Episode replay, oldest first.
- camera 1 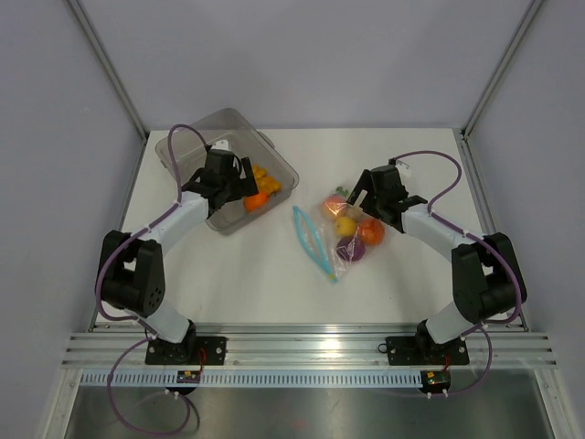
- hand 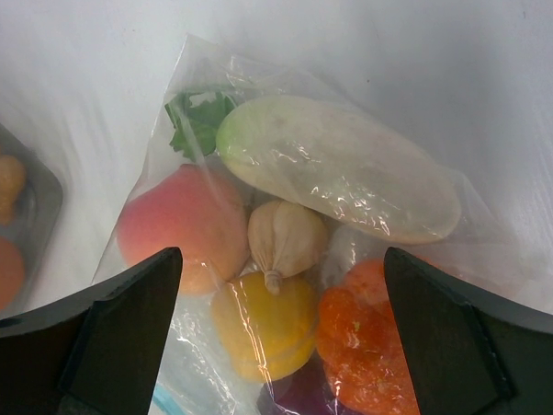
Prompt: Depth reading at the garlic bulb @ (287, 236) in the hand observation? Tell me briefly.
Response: 19.0 cm.

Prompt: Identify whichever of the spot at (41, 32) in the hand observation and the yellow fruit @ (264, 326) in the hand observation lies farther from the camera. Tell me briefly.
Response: The spot at (41, 32) in the hand observation is the more distant one.

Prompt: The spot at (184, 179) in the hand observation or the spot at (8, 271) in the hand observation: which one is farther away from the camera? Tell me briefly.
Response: Looks like the spot at (8, 271) in the hand observation.

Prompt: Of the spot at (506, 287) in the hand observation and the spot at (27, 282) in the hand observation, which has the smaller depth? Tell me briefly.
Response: That's the spot at (506, 287) in the hand observation.

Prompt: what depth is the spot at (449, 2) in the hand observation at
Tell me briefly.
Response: 17.9 cm from the camera.

